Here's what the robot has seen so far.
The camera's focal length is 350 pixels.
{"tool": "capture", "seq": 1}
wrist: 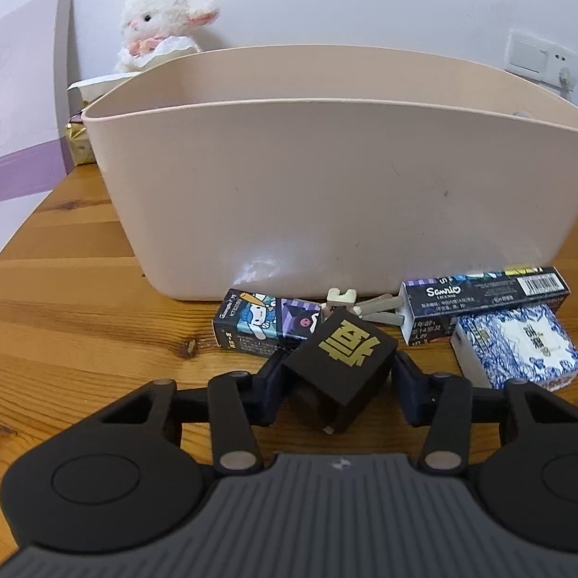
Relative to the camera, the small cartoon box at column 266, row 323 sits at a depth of 160 mm.
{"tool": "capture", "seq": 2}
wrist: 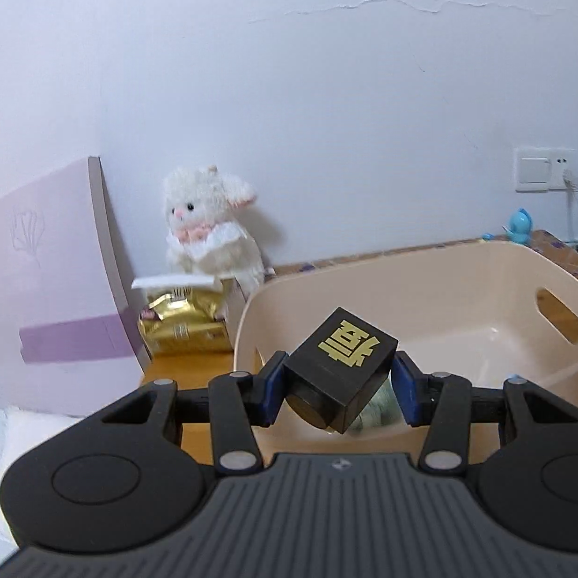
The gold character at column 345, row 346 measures 16 mm across.
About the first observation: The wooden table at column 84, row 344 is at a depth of 165 mm.
